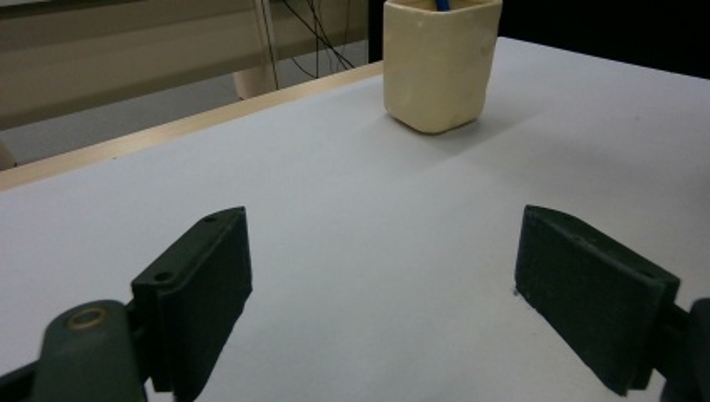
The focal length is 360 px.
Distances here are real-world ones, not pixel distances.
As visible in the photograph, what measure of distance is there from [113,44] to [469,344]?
63.52 inches

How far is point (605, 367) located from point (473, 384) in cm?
11.1

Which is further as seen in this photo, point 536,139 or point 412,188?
point 536,139

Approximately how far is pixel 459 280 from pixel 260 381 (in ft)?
0.407

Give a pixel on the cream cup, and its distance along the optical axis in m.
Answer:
(439, 62), 0.306 m

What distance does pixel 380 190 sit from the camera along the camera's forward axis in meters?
0.294

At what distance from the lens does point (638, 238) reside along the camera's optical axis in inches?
9.41

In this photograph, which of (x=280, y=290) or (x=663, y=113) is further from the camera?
(x=663, y=113)

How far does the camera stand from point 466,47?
306mm

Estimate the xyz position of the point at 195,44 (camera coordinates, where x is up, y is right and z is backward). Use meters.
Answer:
(0.639, -0.650, -1.471)

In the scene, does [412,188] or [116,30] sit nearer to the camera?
[412,188]

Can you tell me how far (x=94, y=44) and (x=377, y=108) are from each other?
1.375 meters

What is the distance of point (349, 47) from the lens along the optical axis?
1.811 metres

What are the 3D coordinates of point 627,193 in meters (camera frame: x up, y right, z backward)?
(0.006, 0.209, -0.277)

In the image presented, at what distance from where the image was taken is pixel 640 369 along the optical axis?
6.8 cm

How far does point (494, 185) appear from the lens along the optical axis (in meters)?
0.292

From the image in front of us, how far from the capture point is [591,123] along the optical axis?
0.364m

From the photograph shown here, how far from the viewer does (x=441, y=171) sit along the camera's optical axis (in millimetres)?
311
